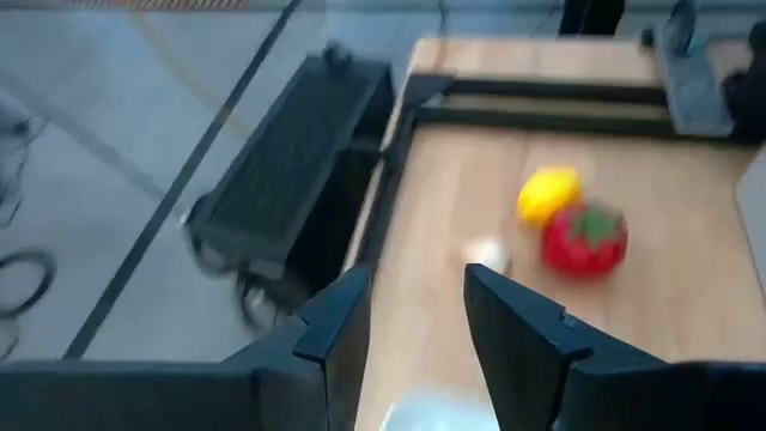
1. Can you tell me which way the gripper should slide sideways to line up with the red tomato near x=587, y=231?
Right.
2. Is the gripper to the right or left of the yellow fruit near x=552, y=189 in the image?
Left.
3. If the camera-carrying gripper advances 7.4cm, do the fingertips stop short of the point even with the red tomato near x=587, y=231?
Yes.
